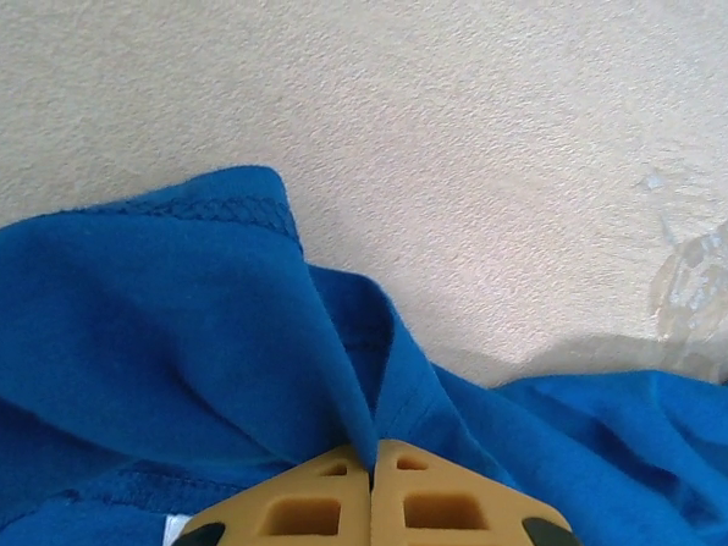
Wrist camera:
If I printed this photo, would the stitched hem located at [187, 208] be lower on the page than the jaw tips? no
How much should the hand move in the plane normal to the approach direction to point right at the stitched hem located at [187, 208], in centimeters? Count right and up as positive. [-4, 5]
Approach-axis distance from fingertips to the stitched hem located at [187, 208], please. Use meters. 0.02
